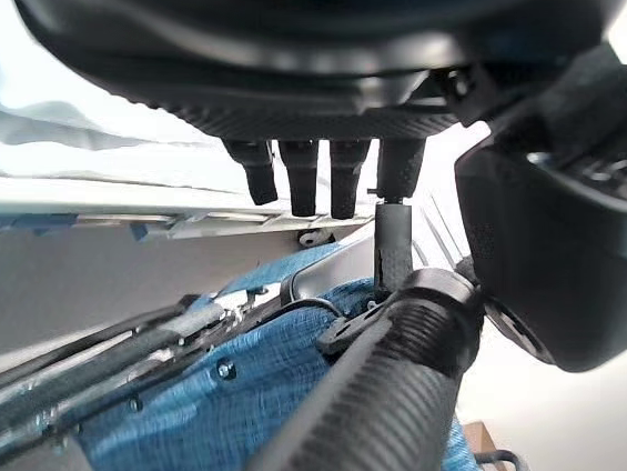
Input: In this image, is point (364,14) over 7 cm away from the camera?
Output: no
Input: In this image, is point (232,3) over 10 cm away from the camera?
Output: no
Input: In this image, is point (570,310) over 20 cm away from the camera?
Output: no
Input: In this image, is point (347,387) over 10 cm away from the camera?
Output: no
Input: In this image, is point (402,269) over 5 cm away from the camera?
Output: yes
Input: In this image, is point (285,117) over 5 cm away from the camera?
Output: yes
